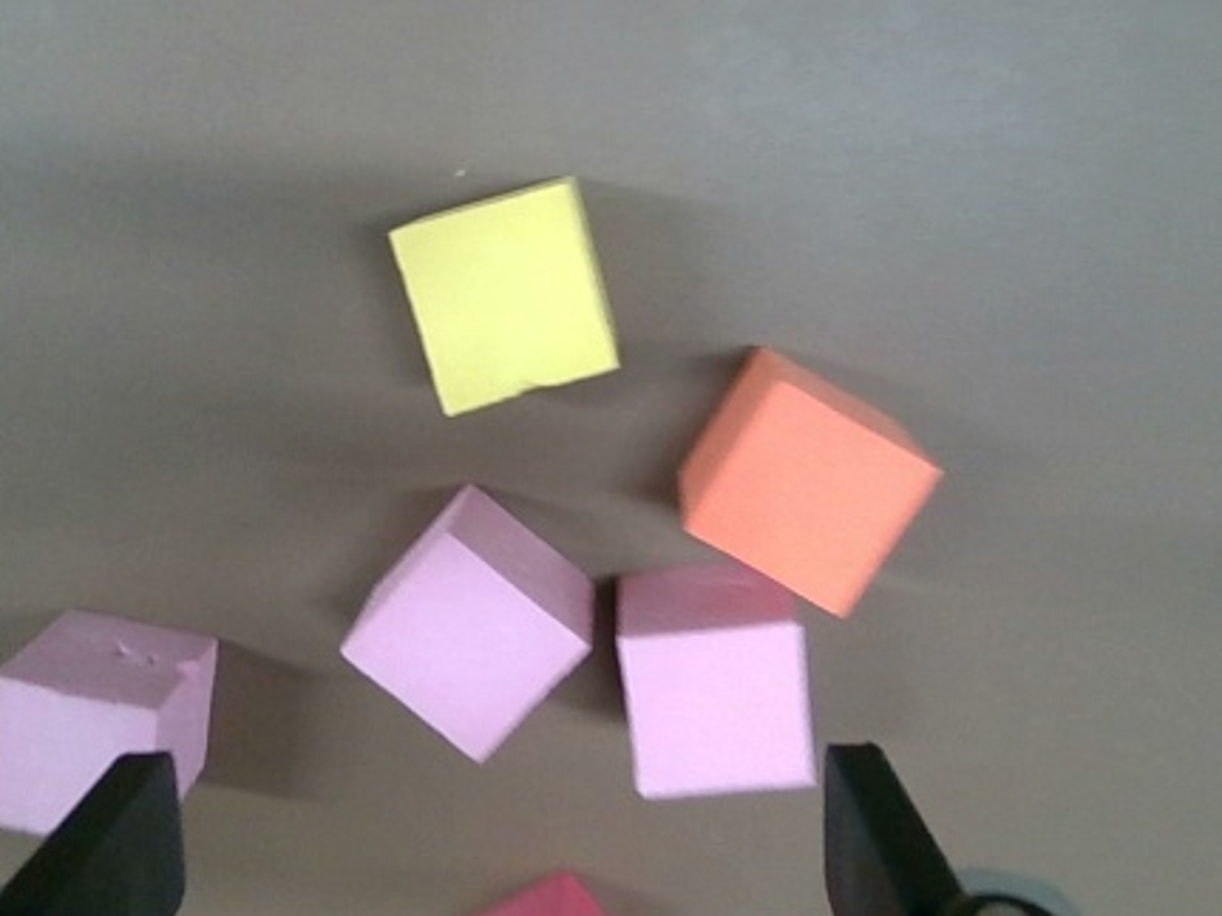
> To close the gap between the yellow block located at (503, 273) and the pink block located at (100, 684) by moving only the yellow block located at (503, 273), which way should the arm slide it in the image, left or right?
left
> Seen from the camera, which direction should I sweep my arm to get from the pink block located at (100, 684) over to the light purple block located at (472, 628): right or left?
right
